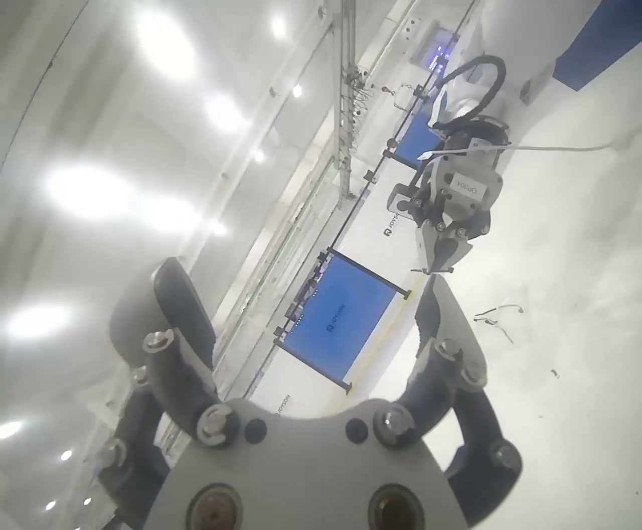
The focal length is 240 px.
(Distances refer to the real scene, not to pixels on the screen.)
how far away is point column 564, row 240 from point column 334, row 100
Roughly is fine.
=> Somewhere around 654 cm.
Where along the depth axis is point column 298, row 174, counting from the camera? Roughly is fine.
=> Close to 579 cm.
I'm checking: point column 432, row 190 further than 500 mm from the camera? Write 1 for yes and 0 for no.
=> 0
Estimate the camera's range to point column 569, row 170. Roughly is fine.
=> I'd estimate 34 cm.
